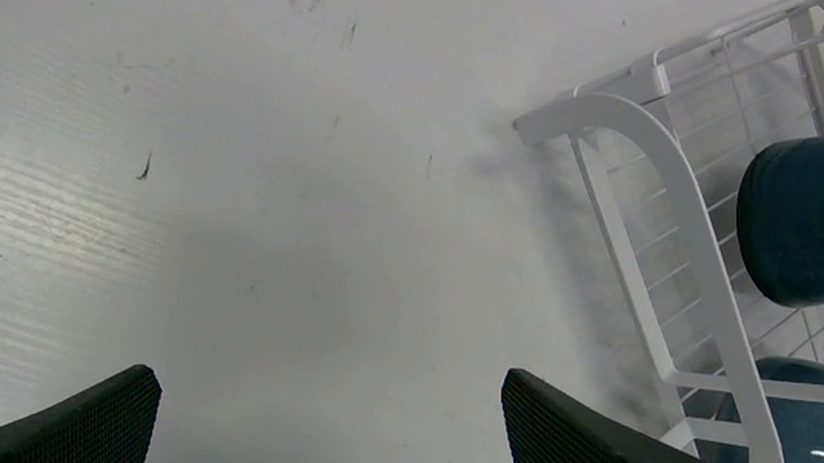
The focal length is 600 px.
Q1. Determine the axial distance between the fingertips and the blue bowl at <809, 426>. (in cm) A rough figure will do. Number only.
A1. 10

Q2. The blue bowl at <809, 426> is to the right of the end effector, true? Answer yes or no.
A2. yes

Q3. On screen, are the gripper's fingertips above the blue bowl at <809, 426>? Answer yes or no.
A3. yes

